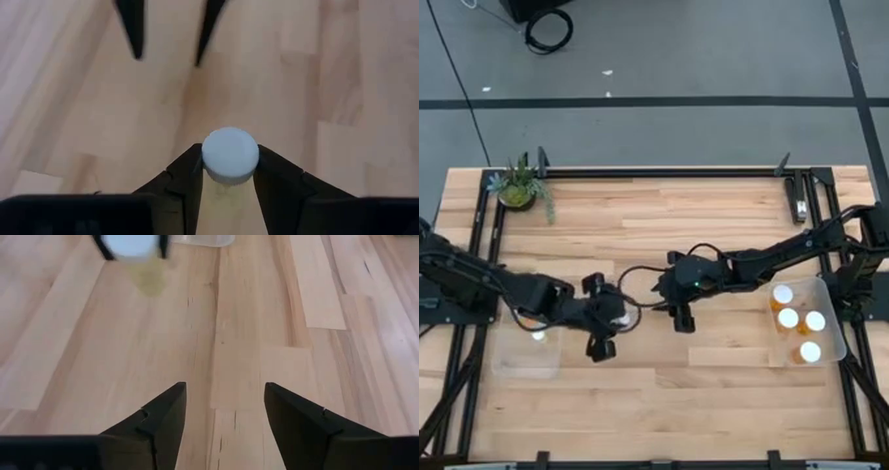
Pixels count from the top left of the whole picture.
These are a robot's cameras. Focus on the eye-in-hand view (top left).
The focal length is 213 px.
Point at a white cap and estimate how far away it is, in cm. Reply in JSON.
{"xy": [229, 155], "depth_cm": 9.5}
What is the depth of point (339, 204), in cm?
4.5
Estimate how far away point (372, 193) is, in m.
0.196
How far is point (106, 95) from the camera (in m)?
0.221
